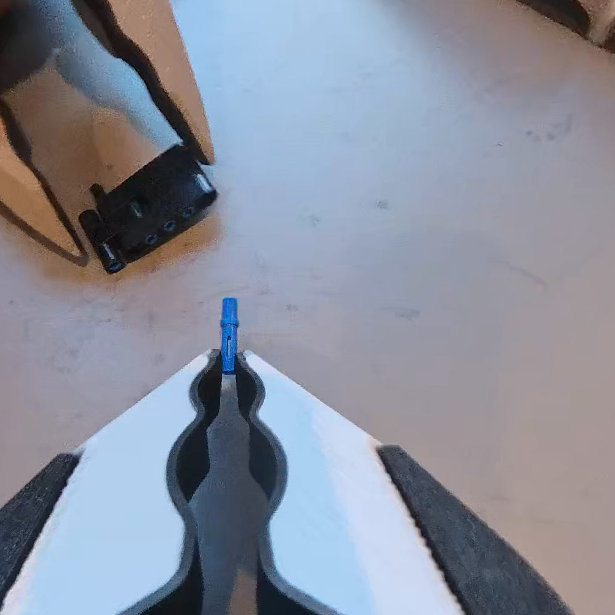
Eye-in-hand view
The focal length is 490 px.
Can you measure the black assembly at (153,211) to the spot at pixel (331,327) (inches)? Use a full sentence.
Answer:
The distance separating the black assembly at (153,211) and the spot at pixel (331,327) is roughly 2.9 inches.
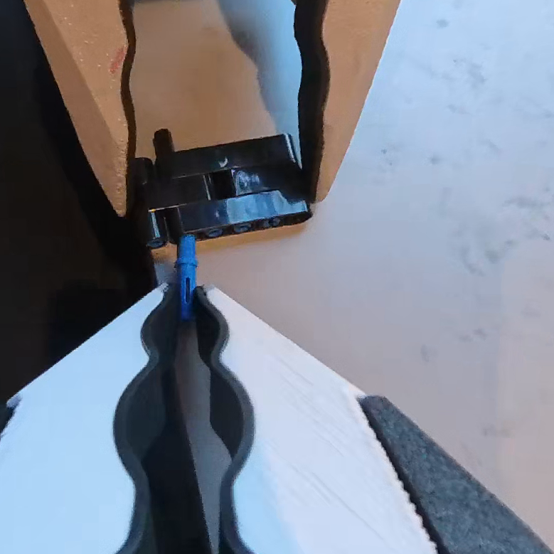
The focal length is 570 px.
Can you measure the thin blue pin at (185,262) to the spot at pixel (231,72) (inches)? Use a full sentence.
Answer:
The distance separating the thin blue pin at (185,262) and the spot at pixel (231,72) is roughly 2.6 inches.
